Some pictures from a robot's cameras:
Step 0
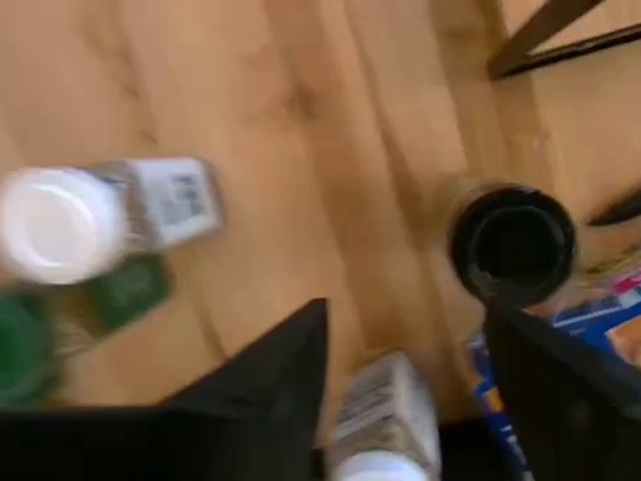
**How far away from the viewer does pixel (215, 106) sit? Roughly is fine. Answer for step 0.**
approximately 262 mm

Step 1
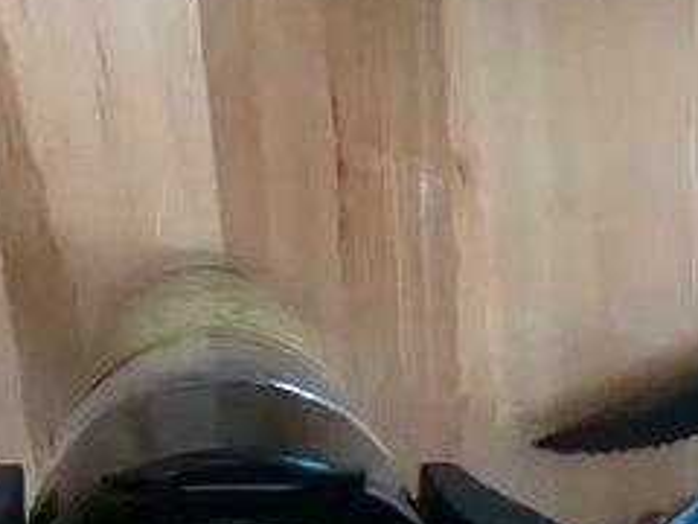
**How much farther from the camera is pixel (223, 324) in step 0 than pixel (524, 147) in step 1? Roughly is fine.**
101 mm

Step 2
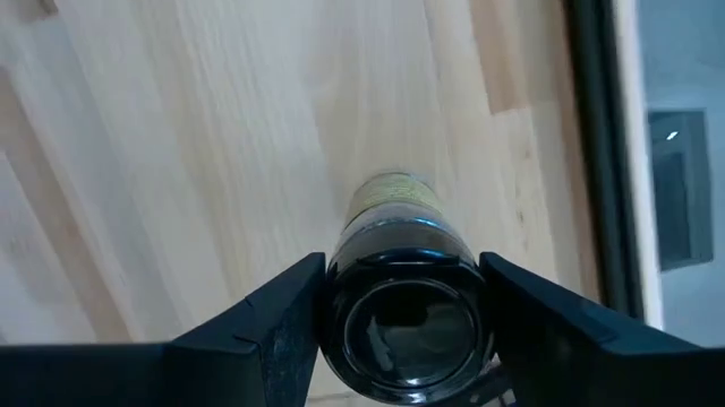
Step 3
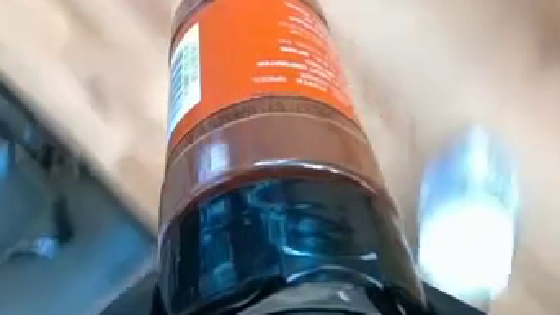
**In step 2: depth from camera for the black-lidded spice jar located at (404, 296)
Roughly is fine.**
approximately 83 mm

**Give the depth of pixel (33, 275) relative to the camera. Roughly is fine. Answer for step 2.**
approximately 297 mm

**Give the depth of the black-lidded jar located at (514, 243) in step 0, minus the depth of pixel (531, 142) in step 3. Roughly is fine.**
-207 mm

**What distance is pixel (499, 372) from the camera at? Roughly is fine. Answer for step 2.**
approximately 288 mm

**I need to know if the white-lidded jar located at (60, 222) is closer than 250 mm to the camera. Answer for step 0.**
yes

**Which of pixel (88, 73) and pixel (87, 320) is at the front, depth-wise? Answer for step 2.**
pixel (88, 73)

